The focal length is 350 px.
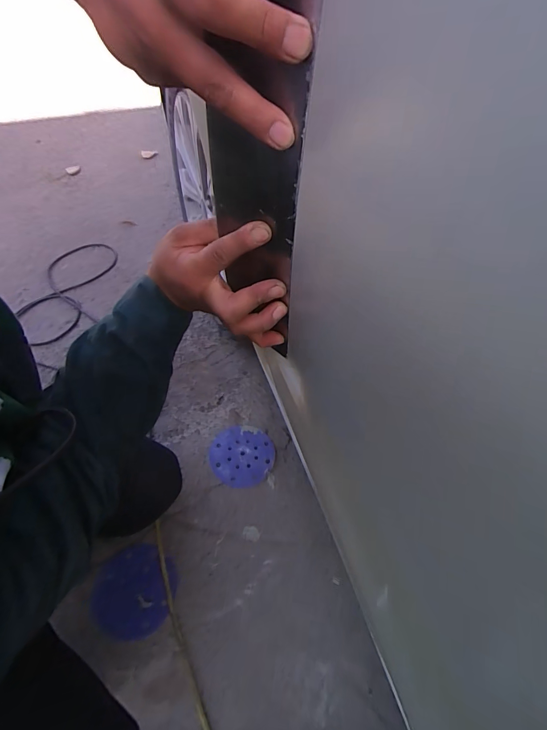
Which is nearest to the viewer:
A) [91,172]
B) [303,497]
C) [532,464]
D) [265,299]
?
[265,299]

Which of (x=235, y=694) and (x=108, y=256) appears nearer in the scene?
(x=235, y=694)

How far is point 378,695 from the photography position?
57.9cm

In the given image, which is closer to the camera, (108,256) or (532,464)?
(532,464)

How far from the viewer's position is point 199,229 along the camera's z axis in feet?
1.066

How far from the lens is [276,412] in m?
0.863

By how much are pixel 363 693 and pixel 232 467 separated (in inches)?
17.30

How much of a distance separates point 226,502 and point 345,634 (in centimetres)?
32.4

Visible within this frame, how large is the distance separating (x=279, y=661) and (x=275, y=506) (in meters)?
0.249

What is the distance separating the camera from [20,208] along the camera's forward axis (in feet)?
4.030

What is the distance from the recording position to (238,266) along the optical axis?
0.351 metres

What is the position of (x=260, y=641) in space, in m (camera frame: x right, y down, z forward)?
(-0.023, 0.492, 0.625)

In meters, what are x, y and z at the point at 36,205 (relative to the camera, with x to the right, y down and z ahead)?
(-0.831, -0.559, 1.233)

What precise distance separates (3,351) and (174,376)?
2.115ft

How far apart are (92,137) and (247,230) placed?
162.3 cm

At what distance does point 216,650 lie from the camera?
60.0cm

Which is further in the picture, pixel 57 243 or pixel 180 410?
pixel 57 243

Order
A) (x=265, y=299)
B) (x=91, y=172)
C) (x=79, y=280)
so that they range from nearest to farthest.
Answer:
(x=265, y=299), (x=79, y=280), (x=91, y=172)

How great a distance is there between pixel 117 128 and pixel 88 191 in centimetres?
43.1

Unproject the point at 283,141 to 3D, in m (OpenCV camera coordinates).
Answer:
(0.006, -0.138, 0.217)

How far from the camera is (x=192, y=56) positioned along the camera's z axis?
0.627 feet

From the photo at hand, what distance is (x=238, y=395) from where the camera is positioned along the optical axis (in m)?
0.893

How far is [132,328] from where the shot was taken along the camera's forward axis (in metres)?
0.357
